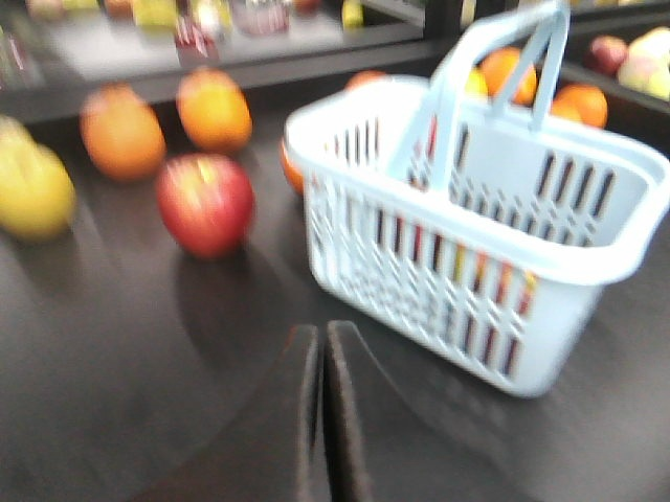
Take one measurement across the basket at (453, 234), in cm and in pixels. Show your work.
Actual span ~ 27.8 cm
Endpoints: (333, 294), (639, 143)
Span in pixels = sqrt((639 - 333)**2 + (294 - 143)**2) = 341 px
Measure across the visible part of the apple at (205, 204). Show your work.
Actual span ~ 9.1 cm
Endpoints: (162, 216), (253, 193)
Span in pixels = sqrt((253 - 162)**2 + (216 - 193)**2) = 94 px
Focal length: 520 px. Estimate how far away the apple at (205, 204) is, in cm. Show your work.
Depth = focal length * actual span / span in pixels = 520 * 9.1 / 94 = 50.3 cm
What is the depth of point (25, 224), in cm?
53.0
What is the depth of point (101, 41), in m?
1.163
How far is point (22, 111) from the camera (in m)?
0.702
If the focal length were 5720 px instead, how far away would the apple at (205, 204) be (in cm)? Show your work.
Depth = focal length * actual span / span in pixels = 5720 * 9.1 / 94 = 553.7 cm
